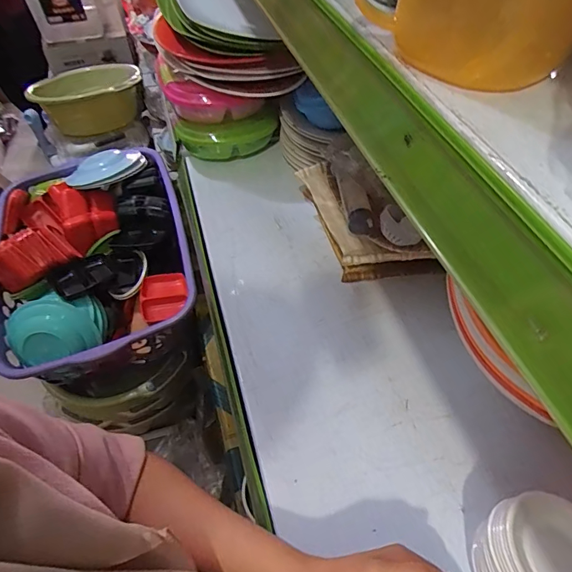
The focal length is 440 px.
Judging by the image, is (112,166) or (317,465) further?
(112,166)

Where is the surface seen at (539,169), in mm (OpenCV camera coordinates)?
(94, -43, 162)

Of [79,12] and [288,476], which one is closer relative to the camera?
[288,476]

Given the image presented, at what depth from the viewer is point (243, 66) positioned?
1.982 ft

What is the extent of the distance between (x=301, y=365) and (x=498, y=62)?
1.221ft

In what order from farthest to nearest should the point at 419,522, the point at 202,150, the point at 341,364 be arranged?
the point at 202,150 → the point at 341,364 → the point at 419,522

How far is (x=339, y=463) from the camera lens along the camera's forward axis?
439 millimetres

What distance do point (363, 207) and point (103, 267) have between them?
464mm

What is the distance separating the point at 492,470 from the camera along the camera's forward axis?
0.430 m

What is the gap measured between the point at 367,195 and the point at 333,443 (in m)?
0.280

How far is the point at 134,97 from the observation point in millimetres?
1074

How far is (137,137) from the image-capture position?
110.6 cm

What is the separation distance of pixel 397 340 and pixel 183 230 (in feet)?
1.543

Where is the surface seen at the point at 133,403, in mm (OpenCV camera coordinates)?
(-261, 200, 748)

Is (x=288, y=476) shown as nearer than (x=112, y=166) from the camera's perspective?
Yes

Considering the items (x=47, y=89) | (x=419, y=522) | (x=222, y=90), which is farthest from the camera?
(x=47, y=89)

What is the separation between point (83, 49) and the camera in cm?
116.3

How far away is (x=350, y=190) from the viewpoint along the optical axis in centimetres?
53.5

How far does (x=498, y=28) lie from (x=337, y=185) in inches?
14.53

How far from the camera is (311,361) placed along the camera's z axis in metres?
0.510

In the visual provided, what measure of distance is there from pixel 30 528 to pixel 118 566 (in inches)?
2.51

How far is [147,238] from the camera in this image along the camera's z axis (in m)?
0.775

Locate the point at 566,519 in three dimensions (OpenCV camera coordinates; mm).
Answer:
(209, 174, 326)
